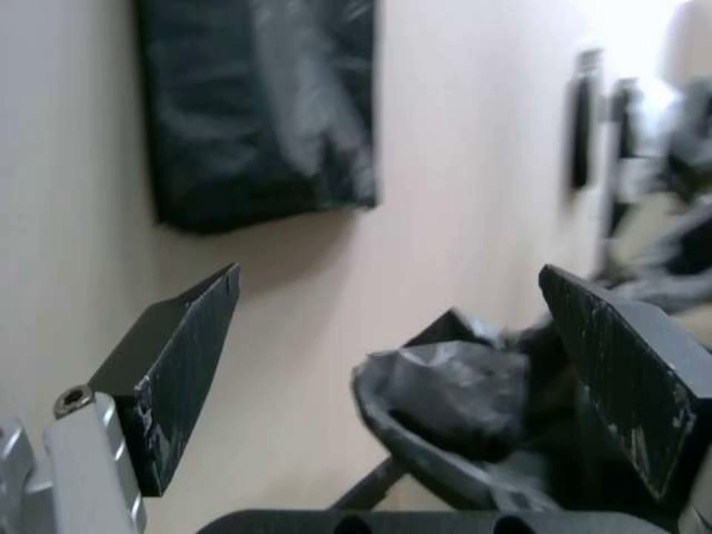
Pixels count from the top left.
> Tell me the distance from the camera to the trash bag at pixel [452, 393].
27.8cm.
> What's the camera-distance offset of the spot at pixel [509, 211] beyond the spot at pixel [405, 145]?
34.8cm.
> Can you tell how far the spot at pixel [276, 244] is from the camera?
45.7cm.
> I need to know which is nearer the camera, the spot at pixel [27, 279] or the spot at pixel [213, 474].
The spot at pixel [27, 279].
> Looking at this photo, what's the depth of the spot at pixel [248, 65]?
32.5cm.
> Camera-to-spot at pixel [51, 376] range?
29.7cm.
